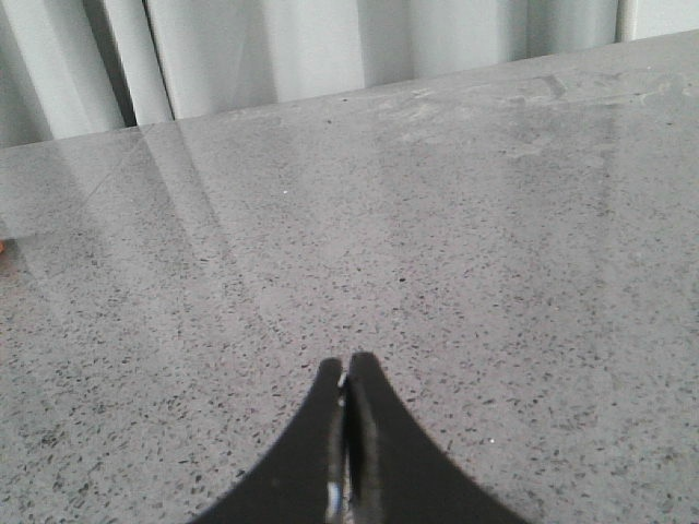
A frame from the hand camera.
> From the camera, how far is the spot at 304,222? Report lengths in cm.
35.1
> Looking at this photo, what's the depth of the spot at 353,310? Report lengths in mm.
258
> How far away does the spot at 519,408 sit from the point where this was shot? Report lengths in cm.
19.2
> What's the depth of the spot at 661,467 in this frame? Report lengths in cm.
16.4
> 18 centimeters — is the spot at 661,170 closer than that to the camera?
No
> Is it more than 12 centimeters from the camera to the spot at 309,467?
No
